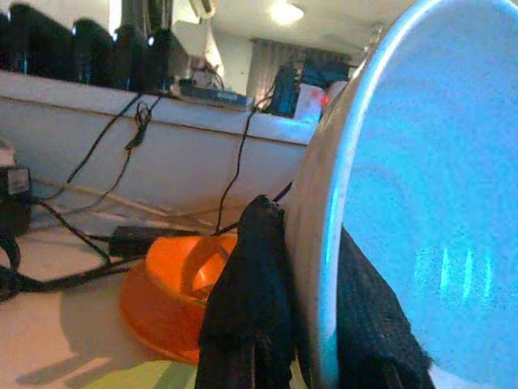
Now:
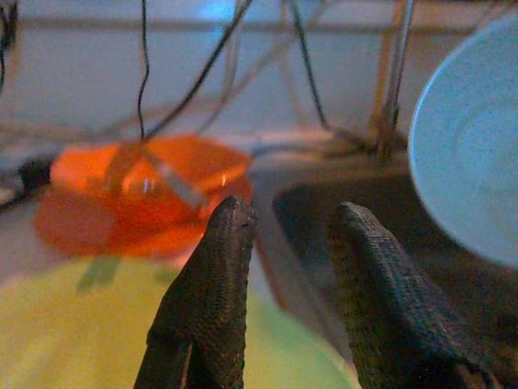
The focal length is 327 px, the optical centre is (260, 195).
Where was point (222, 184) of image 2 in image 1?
hidden
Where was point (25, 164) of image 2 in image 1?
[115, 232]
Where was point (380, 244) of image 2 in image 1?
on the gripper
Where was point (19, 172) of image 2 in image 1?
[110, 239]
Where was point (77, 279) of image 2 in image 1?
[154, 380]
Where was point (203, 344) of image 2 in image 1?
on the gripper
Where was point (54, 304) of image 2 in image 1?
out of view
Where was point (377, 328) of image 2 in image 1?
on the gripper
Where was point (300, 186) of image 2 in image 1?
hidden
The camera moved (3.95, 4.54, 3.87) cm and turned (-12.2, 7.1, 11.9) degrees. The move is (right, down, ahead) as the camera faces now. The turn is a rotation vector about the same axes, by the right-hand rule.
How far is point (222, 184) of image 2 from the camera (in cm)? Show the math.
Match in image 1: hidden, so can't triangulate
Depth by eye ≈ 29.6 cm
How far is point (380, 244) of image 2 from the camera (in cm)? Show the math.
Match in image 1: it moves with the camera, so can't triangulate
Depth by eye ≈ 7.3 cm
